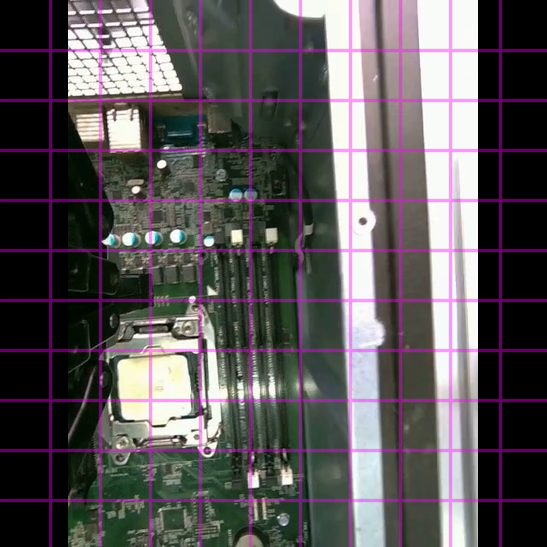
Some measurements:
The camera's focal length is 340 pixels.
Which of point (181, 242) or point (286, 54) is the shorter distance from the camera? point (286, 54)
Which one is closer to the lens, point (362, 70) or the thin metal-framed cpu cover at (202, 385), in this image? point (362, 70)
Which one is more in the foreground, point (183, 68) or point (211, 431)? point (183, 68)
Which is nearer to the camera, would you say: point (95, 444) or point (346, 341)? point (346, 341)
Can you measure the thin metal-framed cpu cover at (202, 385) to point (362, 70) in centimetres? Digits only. 19.4
